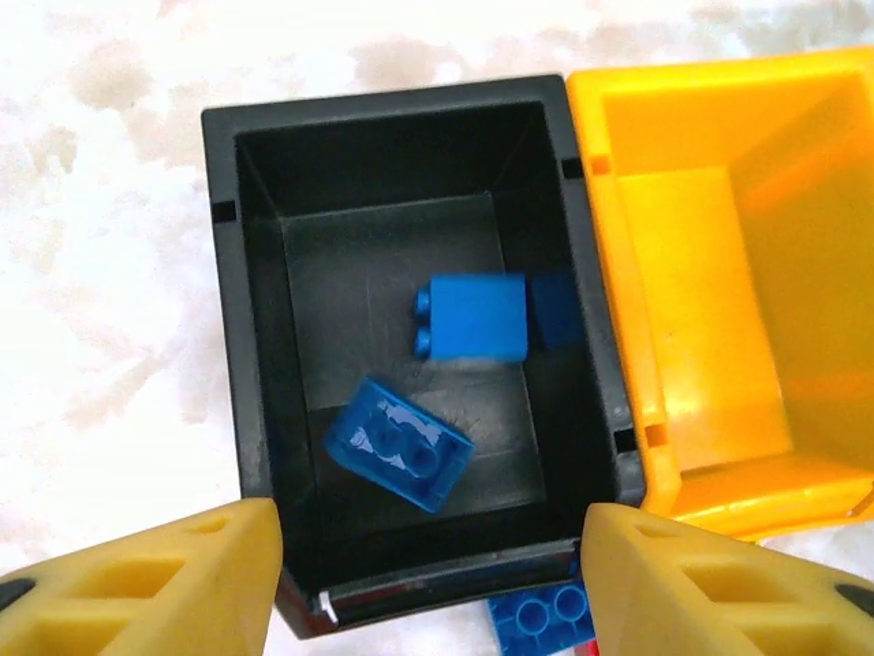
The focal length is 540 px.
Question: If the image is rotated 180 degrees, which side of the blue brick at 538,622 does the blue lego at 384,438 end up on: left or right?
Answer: right

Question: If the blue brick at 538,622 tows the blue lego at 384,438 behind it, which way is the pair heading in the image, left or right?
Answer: right

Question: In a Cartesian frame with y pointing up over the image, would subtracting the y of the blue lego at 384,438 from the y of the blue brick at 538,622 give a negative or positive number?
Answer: negative

